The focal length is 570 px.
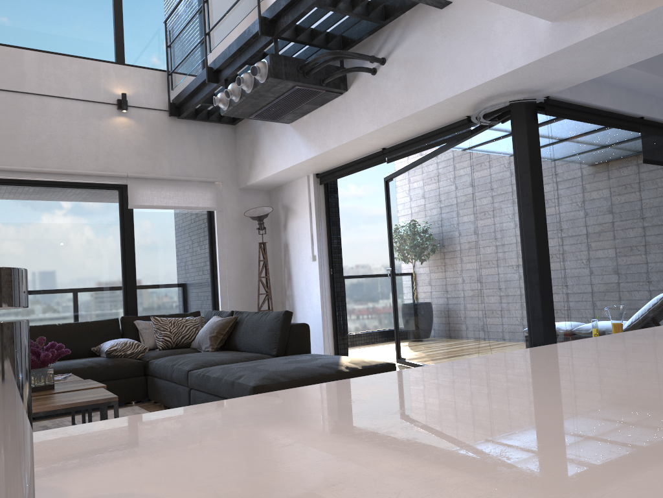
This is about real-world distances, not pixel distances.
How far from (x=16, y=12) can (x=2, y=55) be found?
0.49 meters

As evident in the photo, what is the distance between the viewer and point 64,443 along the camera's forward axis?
472mm

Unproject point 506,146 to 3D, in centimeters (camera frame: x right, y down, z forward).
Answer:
(128, -81, 420)

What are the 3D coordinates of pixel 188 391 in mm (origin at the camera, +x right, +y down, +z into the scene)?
(-972, 904, 3893)

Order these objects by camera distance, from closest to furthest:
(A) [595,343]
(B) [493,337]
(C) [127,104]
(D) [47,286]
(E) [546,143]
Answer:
(A) [595,343] < (E) [546,143] < (B) [493,337] < (D) [47,286] < (C) [127,104]

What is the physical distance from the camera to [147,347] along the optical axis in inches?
192

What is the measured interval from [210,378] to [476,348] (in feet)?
7.42

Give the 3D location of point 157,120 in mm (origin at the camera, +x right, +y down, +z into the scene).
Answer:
(-1872, -1467, 6159)

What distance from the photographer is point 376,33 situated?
4.46 meters

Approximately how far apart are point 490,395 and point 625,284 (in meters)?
4.52

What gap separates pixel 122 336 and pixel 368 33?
345 centimetres

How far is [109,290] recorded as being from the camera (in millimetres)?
5824

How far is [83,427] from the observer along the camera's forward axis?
0.53m

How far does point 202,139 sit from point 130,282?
1.78 m

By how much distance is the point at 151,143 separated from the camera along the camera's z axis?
20.0ft

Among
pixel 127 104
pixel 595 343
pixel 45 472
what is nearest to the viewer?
pixel 45 472

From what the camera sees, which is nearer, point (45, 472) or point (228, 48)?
point (45, 472)

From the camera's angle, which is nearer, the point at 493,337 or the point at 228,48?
the point at 493,337

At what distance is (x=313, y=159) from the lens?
5364 mm

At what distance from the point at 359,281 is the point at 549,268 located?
503cm

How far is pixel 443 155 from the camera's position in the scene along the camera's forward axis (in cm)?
512

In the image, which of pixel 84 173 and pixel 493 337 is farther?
pixel 84 173

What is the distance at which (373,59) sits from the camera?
14.2ft
